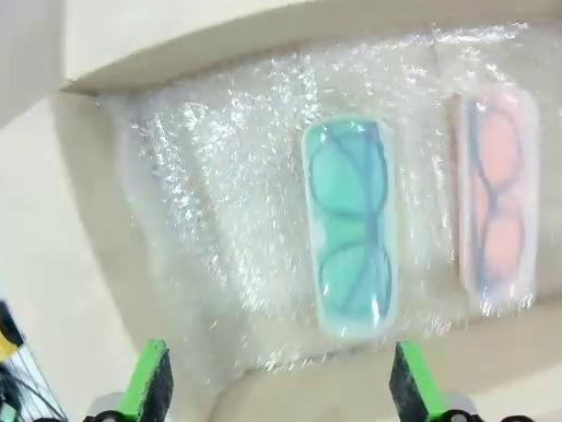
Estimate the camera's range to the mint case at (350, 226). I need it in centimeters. 25.8 centimeters
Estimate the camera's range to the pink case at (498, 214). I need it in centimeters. 25.6 centimeters
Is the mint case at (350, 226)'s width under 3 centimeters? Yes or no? no
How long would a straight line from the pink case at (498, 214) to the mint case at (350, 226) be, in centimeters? 11.0 centimeters
